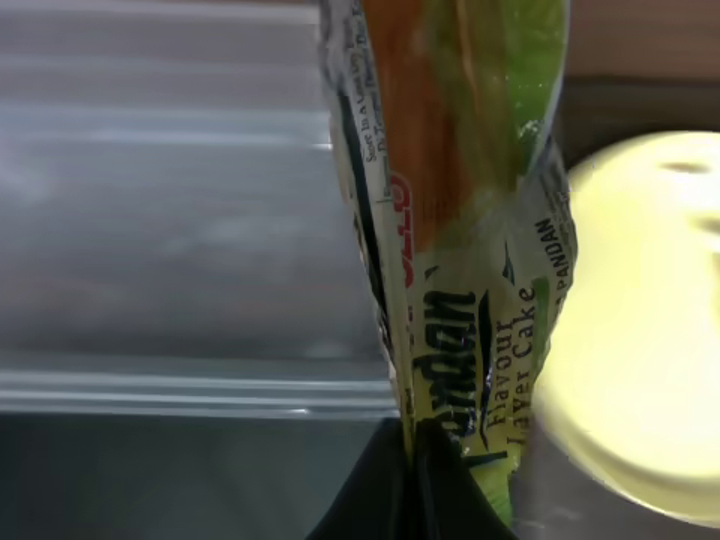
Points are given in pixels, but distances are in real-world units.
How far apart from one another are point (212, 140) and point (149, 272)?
0.075 meters

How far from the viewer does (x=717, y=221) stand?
0.235m

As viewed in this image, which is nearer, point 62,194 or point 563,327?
point 563,327

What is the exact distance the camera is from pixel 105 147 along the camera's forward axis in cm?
26.1

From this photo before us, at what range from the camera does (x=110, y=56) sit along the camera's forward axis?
24.5 cm

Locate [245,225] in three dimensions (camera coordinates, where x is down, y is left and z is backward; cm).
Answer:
(-2.3, 5.8, -25.6)

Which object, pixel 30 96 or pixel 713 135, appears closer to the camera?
pixel 713 135

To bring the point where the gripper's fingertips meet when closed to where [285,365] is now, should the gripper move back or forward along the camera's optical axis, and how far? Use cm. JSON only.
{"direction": "forward", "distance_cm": 15.2}

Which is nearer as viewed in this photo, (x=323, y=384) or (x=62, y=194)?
(x=323, y=384)

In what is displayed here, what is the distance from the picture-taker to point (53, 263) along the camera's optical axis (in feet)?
0.861

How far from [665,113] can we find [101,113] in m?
0.289

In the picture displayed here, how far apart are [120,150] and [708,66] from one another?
318 millimetres

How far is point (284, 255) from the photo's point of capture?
254mm

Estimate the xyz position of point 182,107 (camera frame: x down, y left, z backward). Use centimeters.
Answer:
(-8.1, 8.7, -24.9)

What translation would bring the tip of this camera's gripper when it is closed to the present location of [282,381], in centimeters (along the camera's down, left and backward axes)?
(2.2, 4.5, -15.1)

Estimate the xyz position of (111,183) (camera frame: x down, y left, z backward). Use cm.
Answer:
(-4.5, 12.7, -26.3)

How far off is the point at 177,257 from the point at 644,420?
0.247m

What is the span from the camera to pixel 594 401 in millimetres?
229

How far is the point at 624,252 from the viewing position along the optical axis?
238 millimetres

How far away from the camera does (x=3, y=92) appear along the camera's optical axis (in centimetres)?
24.6

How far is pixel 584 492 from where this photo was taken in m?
0.228

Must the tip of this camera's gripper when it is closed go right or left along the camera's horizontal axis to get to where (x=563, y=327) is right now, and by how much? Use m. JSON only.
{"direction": "right", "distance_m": 0.093}

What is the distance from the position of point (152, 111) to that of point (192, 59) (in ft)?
0.107

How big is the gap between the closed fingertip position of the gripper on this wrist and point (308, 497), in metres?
0.165

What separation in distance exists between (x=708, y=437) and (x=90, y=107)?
1.122ft
